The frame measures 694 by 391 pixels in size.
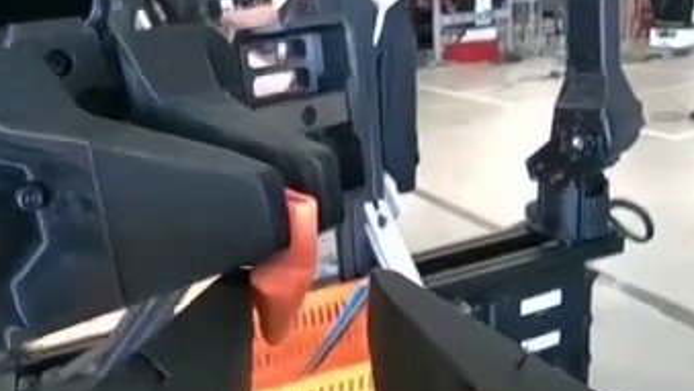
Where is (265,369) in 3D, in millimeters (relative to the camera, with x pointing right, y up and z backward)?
(-63, -131, -497)

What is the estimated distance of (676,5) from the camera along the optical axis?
219.77 inches

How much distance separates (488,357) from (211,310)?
1.36 inches

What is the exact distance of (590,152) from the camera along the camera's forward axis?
64.9 centimetres

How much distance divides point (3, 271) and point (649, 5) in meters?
6.252

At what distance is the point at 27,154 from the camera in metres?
0.114

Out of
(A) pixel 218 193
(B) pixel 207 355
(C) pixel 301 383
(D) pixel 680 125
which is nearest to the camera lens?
(B) pixel 207 355

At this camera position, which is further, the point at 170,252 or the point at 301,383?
the point at 301,383

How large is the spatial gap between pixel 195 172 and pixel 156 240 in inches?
0.56

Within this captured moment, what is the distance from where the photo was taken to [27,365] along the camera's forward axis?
0.491 meters

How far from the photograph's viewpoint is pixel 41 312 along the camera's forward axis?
0.402 ft

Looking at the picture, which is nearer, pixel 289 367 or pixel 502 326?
pixel 289 367

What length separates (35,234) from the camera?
12.2 centimetres

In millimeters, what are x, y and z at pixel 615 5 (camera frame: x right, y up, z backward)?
(238, 171, -628)

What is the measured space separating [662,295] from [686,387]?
0.496 meters

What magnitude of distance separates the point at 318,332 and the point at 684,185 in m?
3.030

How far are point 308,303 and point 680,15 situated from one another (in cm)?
590.4

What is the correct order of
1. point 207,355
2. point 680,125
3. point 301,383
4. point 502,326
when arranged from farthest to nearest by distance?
point 680,125, point 502,326, point 301,383, point 207,355

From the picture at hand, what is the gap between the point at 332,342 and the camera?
19.41 inches

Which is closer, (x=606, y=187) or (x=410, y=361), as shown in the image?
(x=410, y=361)

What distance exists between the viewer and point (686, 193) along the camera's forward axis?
303.7 centimetres

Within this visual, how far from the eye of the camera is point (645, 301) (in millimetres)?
2178

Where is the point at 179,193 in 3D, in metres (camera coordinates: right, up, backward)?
(-0.029, 0.000, -0.112)
